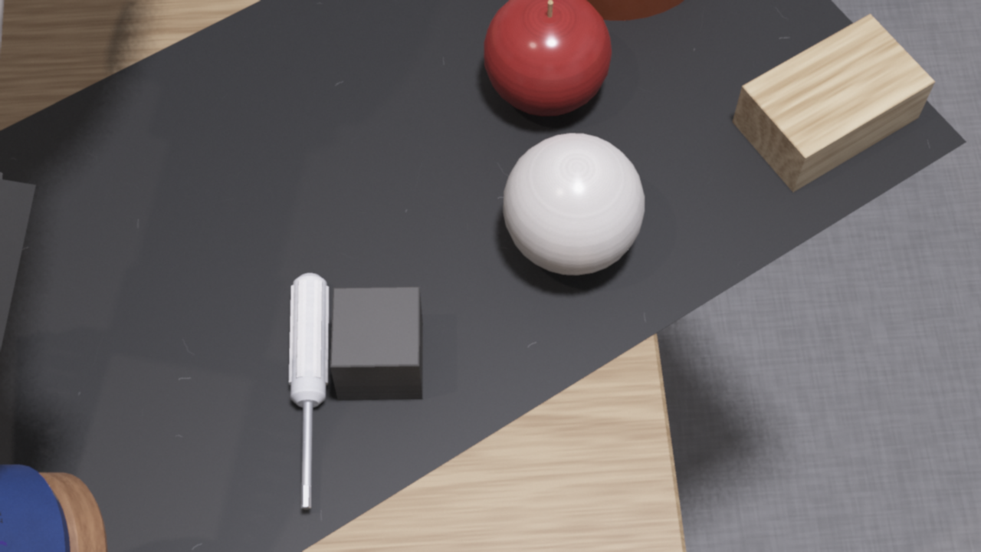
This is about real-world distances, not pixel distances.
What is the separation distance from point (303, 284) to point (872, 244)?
0.877 m

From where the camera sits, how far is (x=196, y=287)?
70.7 centimetres

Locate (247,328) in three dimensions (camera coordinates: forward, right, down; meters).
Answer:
(0.697, -0.116, 0.025)

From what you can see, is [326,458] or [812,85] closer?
[326,458]

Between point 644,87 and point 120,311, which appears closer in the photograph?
point 120,311

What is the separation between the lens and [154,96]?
0.758 meters

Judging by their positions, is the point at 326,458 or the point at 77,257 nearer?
the point at 326,458

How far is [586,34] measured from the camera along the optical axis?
2.331 feet

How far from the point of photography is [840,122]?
713 millimetres

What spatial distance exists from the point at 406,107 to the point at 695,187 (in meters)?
0.154

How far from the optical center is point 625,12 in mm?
776

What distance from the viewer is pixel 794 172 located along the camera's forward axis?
0.721 m

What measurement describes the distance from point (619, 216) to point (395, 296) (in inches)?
4.25

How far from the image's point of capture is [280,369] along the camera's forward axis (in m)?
0.687

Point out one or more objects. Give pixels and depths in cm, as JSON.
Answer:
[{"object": "ball", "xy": [573, 204], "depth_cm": 65.7}, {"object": "block", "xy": [377, 343], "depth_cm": 65.0}]

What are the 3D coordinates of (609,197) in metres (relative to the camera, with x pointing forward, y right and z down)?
(0.661, 0.054, -0.035)

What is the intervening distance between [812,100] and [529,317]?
0.176m

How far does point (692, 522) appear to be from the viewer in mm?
1303
